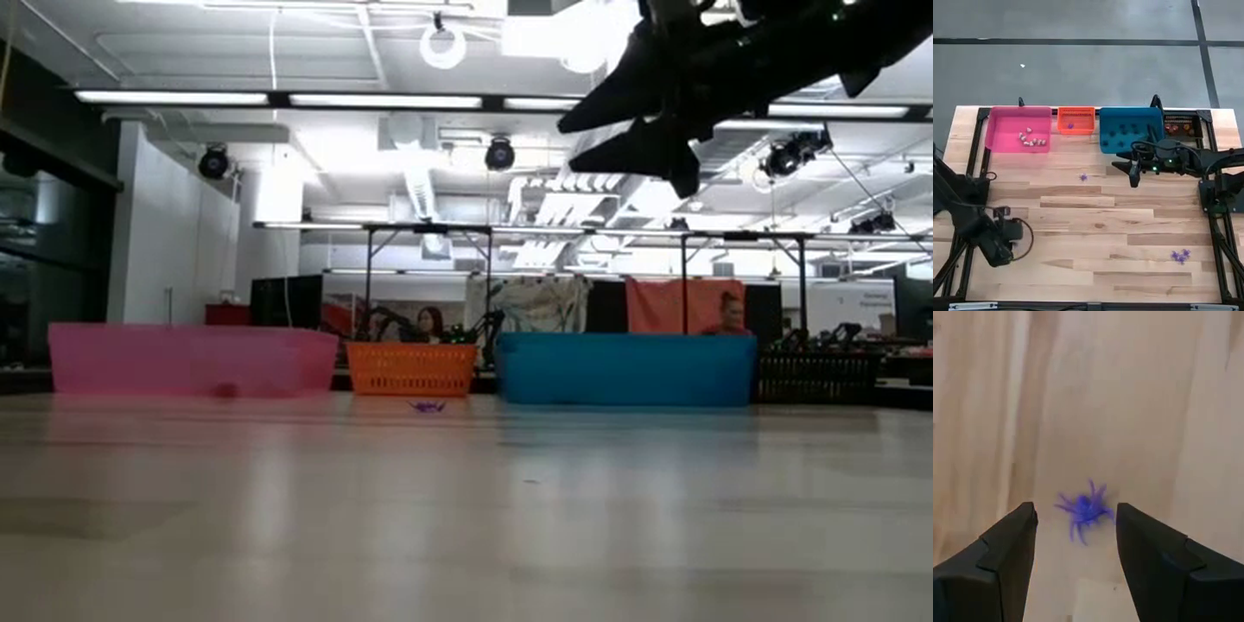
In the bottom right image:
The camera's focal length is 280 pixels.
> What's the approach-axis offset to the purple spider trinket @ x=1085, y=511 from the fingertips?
roughly 3.9 centimeters
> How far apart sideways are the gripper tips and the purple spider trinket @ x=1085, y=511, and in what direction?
0.7 centimeters right
